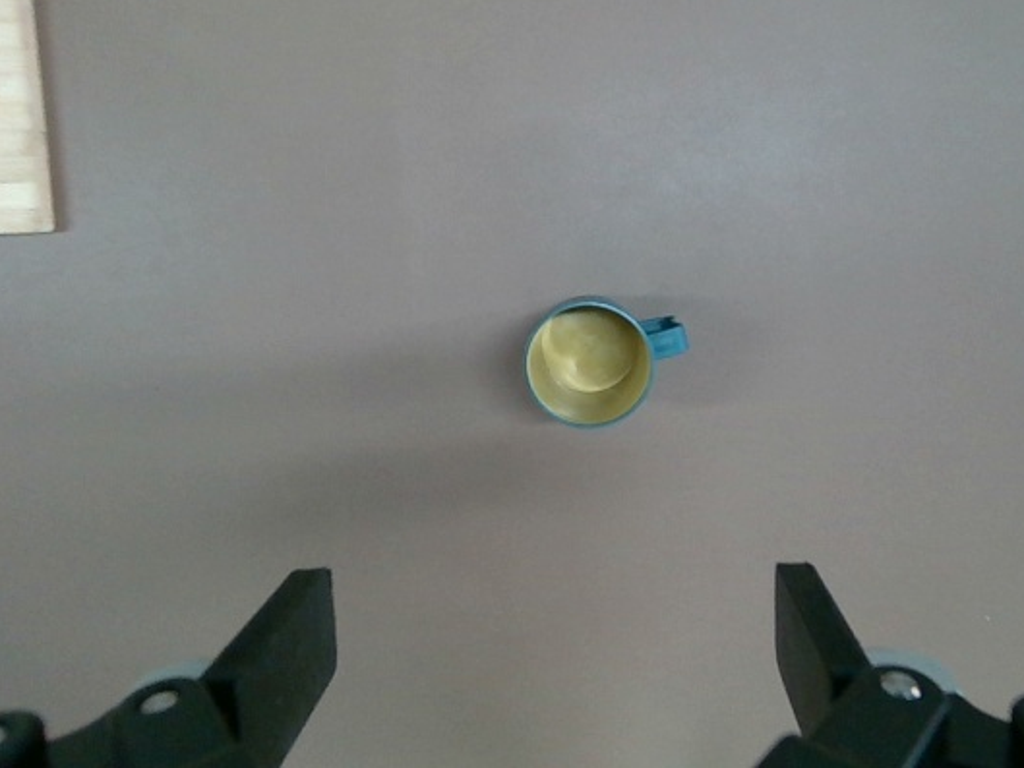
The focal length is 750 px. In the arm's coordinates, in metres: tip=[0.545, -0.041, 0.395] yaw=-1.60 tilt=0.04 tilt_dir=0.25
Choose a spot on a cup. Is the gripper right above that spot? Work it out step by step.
Cup: pixel (589, 366)
Where the gripper would land: (590, 345)
Offset right in the picture: about -0.002 m
Offset up in the picture: about -0.017 m
Picture right, in the arm's axes = (cos(yaw), sin(yaw)) = (cos(-1.60), sin(-1.60)) = (-0.029, -1.000)
Picture up, in the arm's axes = (-sin(yaw), cos(yaw)) = (1.000, -0.029)
Move = offset right * picture right + offset up * picture up = -0.002 * (-0.029, -1.000) + (-0.017) * (1.000, -0.029) = (-0.017, 0.002) m
Goal = tip + move = (0.545, -0.041) + (-0.017, 0.002) = (0.528, -0.039) m
Length of the move = sqrt((-0.017)^2 + 0.002^2) = 0.017 m
Lined up (within 0.02 m)? 0.017 < 0.02, so yes
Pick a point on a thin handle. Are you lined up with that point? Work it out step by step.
Thin handle: pixel (666, 333)
Where the gripper would land: (590, 345)
Offset right in the picture: about 0.055 m
Offset up in the picture: about 0.010 m
Picture right, in the arm's axes = (cos(yaw), sin(yaw)) = (cos(-1.60), sin(-1.60)) = (-0.029, -1.000)
Picture up, in the arm's axes = (-sin(yaw), cos(yaw)) = (1.000, -0.029)
Move = offset right * picture right + offset up * picture up = 0.055 * (-0.029, -1.000) + 0.010 * (1.000, -0.029) = (0.008, -0.055) m
Goal = tip + move = (0.545, -0.041) + (0.008, -0.055) = (0.553, -0.096) m
Length of the move = sqrt(0.008^2 + (-0.055)^2) = 0.056 m
Lined up (within 0.02 m)? 0.056 >= 0.02, so no
